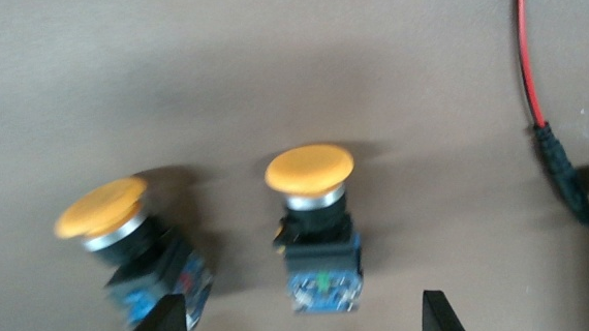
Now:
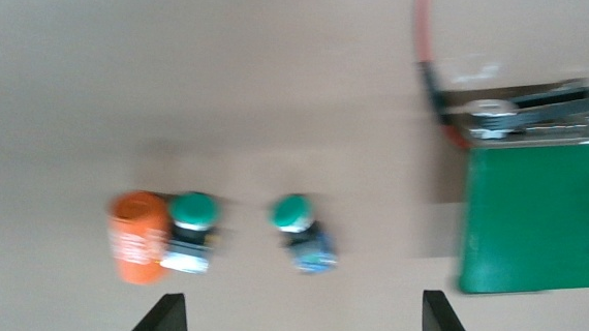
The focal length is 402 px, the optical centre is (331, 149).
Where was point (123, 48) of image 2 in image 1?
[61, 182]
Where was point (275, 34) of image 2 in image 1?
[281, 124]
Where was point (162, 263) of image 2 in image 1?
out of view
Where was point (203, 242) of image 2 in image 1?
out of view
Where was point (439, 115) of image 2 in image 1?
[578, 208]
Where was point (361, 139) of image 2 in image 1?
[447, 264]
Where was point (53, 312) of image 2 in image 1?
out of view
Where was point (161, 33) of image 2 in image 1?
[111, 152]
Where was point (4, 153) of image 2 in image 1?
out of view
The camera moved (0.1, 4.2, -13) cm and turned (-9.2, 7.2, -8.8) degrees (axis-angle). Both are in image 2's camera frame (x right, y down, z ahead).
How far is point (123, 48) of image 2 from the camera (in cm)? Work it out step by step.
Match in image 1: (61, 182)
Lens distortion: small
Corrected for the turn = (61, 182) rotated by (9.2, -7.2, 8.8) degrees = (-19, 67)
Parallax in x = -19 − 123 = -142 px
Pixels from centre = -19 − 331 = -350 px
Depth = (focal length × move right − pixels from centre × move ahead) / parallax = (402 × 0.1 − (-350) × (-13)) / (-142) = (40.2 − 4550) / (-142) = -4509.8 / (-142) = 31.8 cm
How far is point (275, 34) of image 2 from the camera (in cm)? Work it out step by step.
Match in image 1: (281, 124)
Lens distortion: small
Corrected for the turn = (281, 124) rotated by (9.2, -7.2, 8.8) degrees = (237, 45)
Parallax in x = 237 − 275 = -38 px
Pixels from centre = 237 − 331 = -94 px
Depth = (focal length × move right − pixels from centre × move ahead) / parallax = (402 × 0.1 − (-94) × (-13)) / (-38) = (40.2 − 1222) / (-38) = -1181.8 / (-38) = 31.1 cm
